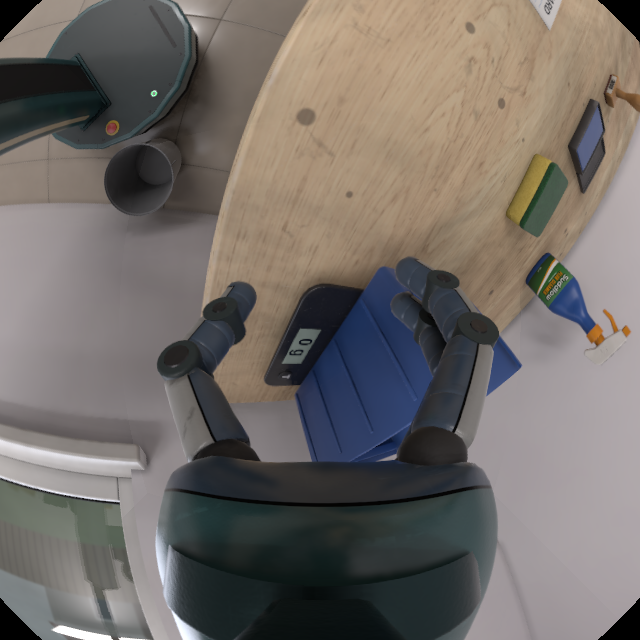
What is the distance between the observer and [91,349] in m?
0.382

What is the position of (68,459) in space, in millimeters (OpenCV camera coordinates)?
(-397, 220, 217)

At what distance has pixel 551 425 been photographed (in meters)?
0.380

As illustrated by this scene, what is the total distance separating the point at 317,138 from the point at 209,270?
134mm

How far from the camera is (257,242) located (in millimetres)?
186

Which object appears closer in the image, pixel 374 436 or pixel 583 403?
pixel 374 436

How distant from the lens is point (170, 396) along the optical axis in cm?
6.8

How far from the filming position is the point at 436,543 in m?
0.025

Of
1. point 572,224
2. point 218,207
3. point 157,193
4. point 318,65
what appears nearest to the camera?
point 318,65

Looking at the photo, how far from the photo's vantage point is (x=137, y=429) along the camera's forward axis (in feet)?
1.113

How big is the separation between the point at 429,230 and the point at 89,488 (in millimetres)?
680

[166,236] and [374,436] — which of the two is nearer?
[374,436]

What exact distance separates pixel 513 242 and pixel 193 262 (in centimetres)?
79.6

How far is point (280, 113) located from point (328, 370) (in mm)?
242

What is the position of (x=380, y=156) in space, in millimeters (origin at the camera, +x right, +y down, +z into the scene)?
(45, -121, 159)

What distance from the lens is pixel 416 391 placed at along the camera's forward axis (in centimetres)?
16.8

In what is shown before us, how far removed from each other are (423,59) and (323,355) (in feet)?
0.982

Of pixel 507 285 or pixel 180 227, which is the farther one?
pixel 180 227

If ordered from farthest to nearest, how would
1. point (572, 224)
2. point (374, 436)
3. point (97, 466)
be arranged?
point (572, 224) > point (97, 466) > point (374, 436)

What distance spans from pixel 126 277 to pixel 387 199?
27.01 inches

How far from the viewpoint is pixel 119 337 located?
43.6 centimetres

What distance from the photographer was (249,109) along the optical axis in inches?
27.33

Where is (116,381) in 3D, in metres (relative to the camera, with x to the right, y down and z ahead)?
(-0.393, 0.119, 0.374)
